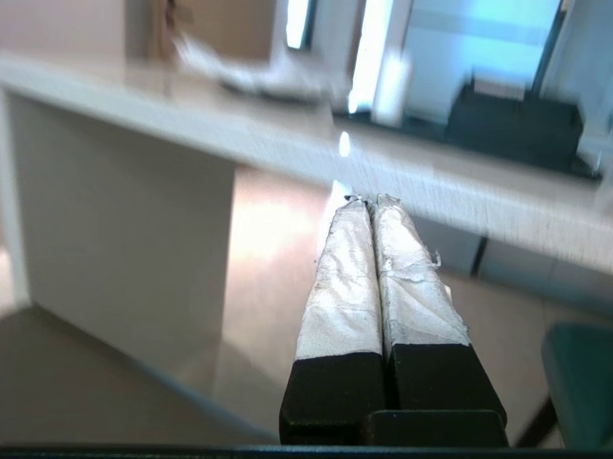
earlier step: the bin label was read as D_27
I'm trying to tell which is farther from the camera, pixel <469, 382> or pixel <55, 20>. Pixel <55, 20> is more distant.
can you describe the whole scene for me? a black gripper with its two fingers wrapped in whitish material is held closed in front of a long, pale counter. on the counter there's a blurry white crumpled item, a white cylindrical object and a dark boxy object, with bright windows behind. part of a green seat shows at the lower right, and the floor below is light-colored.
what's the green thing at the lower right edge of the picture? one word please seat
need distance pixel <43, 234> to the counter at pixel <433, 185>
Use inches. Approximately 27.8 inches.
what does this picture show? a robot gripper with wrapped fingertips pointing toward a light-colored counter in a bright room.
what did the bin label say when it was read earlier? it said D_27
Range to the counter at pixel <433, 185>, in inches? It's 15.3 inches away.
